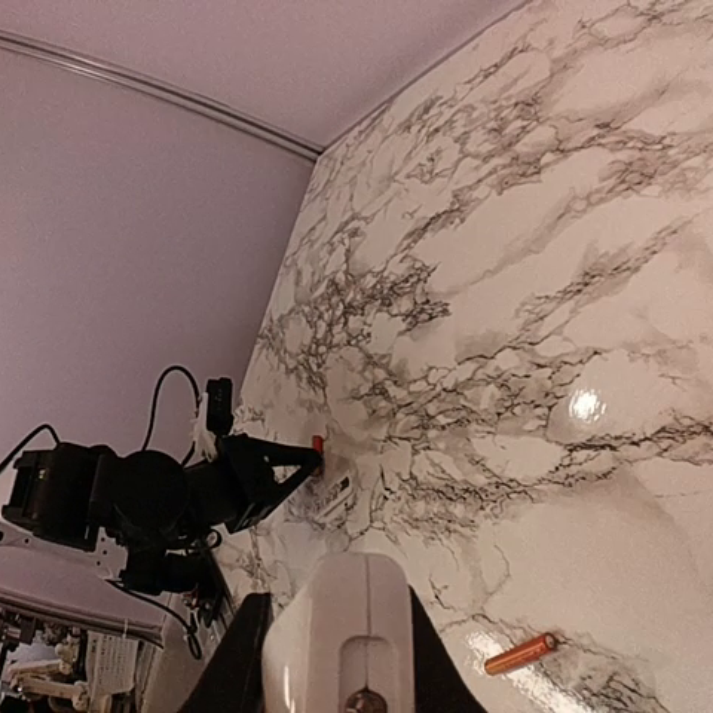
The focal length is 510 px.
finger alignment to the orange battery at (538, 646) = 4.1 inches to the right and 5.0 inches down
